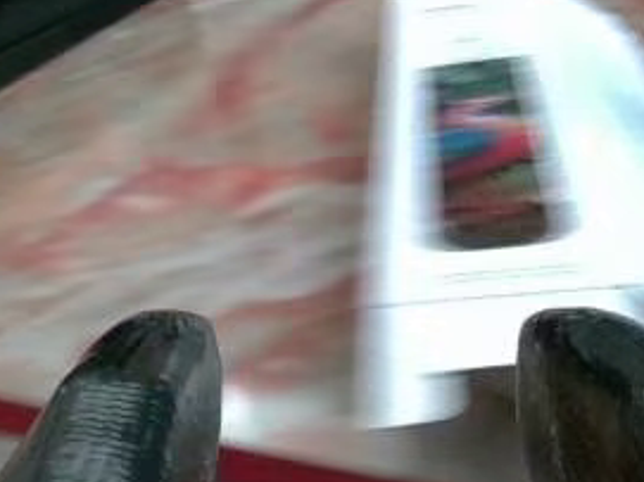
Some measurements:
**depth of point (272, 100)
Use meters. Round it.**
0.48 meters

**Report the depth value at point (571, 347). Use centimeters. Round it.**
9 centimeters

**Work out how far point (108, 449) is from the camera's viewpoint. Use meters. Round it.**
0.07 meters

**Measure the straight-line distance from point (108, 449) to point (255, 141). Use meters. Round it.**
0.38 meters

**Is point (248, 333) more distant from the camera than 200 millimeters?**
yes

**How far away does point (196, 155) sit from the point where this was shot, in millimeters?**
436 millimeters

